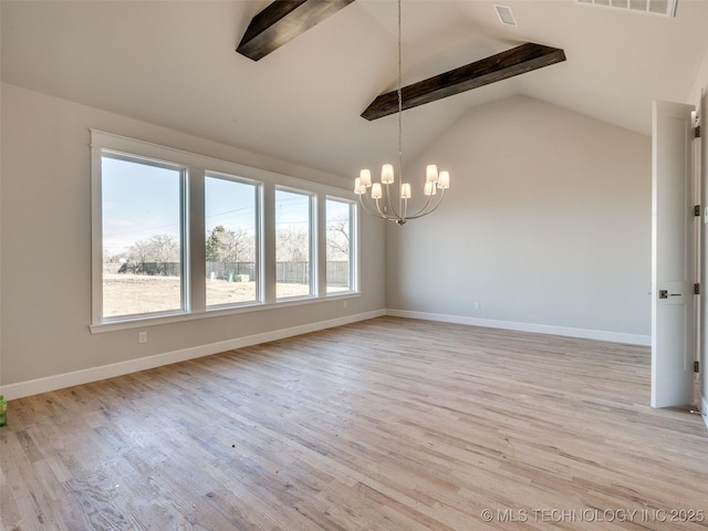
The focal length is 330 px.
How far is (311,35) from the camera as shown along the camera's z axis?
3.78 metres

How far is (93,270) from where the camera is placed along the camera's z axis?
351 centimetres

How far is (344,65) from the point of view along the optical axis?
4352mm

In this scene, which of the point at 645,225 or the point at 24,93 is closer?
the point at 24,93

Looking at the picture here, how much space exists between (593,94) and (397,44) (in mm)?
2669

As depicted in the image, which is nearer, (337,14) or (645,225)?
(337,14)

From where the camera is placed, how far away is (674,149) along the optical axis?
280 centimetres

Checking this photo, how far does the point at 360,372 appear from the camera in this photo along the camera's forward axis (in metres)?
3.76

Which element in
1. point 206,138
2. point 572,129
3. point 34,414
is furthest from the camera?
point 572,129

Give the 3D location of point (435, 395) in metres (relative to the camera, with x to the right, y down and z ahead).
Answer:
(0.76, 1.22, 3.10)

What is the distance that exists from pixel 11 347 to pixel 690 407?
19.8ft

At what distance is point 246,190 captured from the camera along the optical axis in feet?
16.6

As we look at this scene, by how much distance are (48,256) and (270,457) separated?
2998mm

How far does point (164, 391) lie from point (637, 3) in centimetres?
499

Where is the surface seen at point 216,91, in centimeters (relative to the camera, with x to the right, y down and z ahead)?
(-162, -205, 388)

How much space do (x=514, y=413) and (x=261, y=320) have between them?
3.70 metres

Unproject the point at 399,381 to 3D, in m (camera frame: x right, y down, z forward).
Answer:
(0.48, 1.22, 3.49)

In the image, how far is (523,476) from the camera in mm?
1940

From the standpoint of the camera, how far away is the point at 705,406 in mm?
2605

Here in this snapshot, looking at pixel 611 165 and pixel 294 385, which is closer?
pixel 294 385

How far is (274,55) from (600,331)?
6.08 metres

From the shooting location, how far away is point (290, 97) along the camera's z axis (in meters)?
4.39

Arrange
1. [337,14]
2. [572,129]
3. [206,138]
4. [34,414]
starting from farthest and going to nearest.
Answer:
[572,129] → [206,138] → [337,14] → [34,414]
